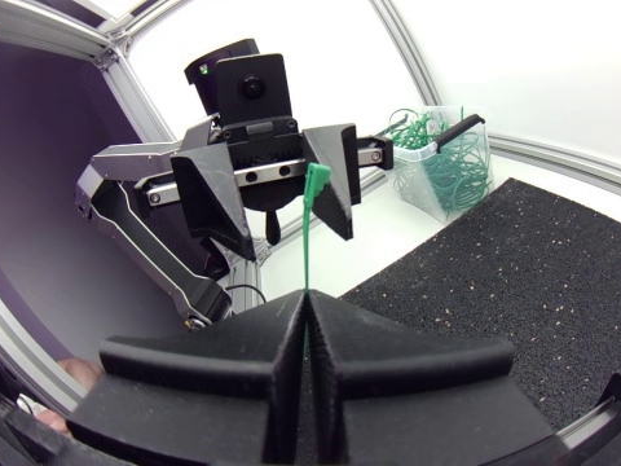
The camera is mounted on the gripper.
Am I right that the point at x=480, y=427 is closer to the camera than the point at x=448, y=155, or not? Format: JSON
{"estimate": true}
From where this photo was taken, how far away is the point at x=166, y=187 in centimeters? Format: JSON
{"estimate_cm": 15.9}
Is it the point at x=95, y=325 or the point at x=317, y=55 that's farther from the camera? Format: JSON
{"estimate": "point at x=95, y=325"}
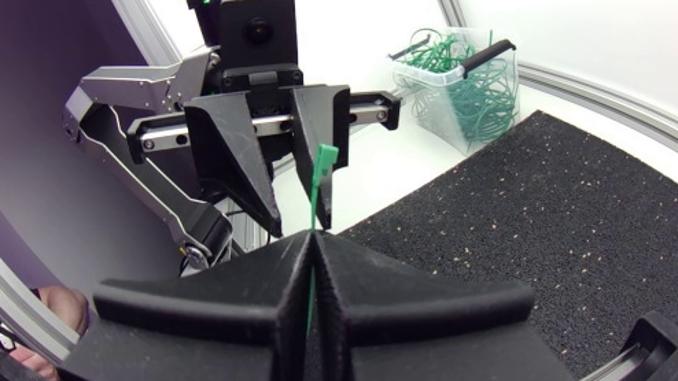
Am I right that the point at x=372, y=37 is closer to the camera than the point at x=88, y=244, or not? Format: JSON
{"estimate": true}
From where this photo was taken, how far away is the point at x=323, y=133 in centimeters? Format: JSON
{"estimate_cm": 13.4}
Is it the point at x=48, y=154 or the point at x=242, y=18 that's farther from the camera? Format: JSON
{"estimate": "point at x=48, y=154"}
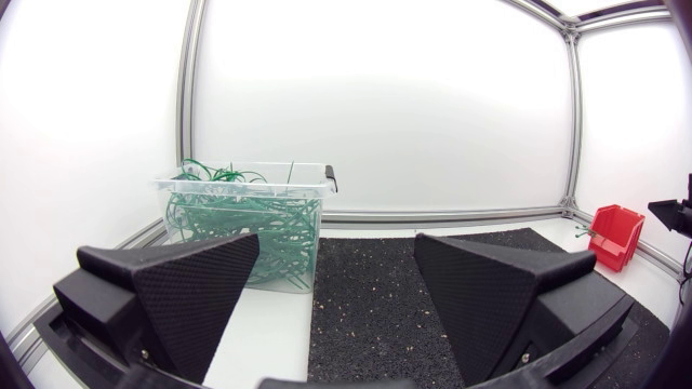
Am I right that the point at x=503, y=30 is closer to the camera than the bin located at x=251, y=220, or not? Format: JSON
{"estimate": false}
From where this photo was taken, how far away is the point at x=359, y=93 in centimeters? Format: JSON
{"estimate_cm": 59.0}
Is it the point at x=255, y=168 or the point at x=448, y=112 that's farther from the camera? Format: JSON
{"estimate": "point at x=448, y=112"}
